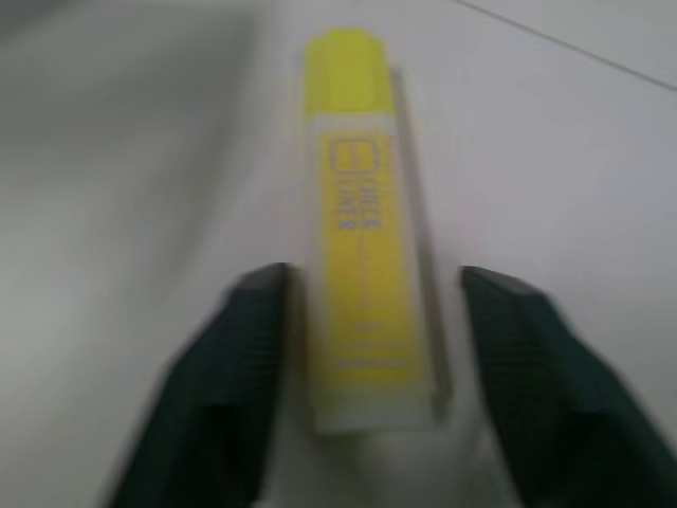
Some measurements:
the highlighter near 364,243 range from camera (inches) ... 3.7
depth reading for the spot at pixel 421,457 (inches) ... 3.4
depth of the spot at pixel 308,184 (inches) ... 4.1
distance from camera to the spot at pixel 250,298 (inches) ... 3.1
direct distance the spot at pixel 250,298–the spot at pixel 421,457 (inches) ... 1.9
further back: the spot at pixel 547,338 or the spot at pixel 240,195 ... spot at pixel 240,195
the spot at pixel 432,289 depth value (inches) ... 4.1
